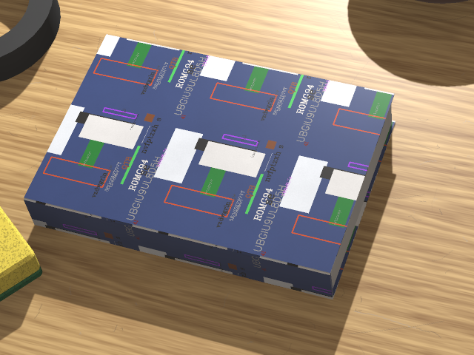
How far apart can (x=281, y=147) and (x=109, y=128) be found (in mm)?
112

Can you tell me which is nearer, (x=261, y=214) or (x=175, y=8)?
(x=261, y=214)

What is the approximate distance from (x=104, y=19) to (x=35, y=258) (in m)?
0.21

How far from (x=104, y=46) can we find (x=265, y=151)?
0.468ft

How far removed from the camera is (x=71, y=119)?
2.974ft

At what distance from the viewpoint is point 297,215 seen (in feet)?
2.77

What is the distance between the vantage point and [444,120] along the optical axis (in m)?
0.91

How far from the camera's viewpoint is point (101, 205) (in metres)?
0.87

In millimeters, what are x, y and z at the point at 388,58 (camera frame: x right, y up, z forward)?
(102, 81, 944)

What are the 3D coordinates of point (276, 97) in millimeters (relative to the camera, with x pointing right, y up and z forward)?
(25, 51, 898)

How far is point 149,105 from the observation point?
0.91m

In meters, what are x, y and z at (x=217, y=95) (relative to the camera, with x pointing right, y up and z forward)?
(-0.013, 0.053, 0.904)

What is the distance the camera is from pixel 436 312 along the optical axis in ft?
2.73

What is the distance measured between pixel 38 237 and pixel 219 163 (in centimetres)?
12.7

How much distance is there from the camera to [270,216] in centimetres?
84.7

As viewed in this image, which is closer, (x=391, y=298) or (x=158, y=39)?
(x=391, y=298)

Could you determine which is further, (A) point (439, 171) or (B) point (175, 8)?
(B) point (175, 8)

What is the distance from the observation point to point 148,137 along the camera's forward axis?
891mm

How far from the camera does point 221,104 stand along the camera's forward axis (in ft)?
2.95

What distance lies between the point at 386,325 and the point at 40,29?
0.32 meters

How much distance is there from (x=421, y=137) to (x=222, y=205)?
14.4cm
